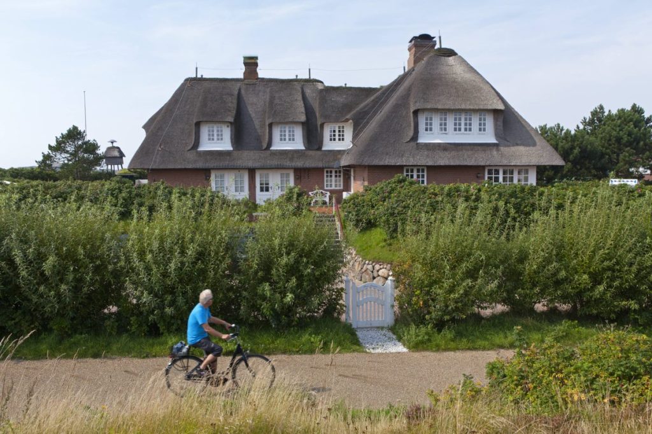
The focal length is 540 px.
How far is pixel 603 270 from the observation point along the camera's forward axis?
10.4m

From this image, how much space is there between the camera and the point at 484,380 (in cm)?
823

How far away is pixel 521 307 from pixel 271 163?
20001mm

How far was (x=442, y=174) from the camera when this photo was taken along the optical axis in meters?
26.1

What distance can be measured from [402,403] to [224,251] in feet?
14.3

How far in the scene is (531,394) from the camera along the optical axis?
6.04 meters

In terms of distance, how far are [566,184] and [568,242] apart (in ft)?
24.4

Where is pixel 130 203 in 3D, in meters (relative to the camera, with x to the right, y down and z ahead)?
(-6.99, -0.47, 19.12)

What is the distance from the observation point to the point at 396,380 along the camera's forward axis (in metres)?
8.21

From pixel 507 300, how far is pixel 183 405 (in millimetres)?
7287

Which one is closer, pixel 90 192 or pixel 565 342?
pixel 565 342

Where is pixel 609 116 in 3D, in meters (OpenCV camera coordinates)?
(21.82, -7.73, 41.28)

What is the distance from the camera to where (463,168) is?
2620 centimetres

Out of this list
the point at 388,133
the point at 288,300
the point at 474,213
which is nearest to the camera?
the point at 288,300

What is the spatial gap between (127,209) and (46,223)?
32.4 ft

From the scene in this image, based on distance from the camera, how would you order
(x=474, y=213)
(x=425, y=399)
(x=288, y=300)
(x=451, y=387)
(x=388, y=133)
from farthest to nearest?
(x=388, y=133) → (x=474, y=213) → (x=288, y=300) → (x=425, y=399) → (x=451, y=387)

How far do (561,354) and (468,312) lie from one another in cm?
341

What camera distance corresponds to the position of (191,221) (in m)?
9.84

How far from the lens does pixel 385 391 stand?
25.3 feet

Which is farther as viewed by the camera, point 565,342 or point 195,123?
point 195,123

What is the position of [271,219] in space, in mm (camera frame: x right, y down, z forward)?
(-1046, 55, 10289)

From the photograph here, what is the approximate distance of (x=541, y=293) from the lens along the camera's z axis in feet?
34.7

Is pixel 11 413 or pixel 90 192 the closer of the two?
pixel 11 413
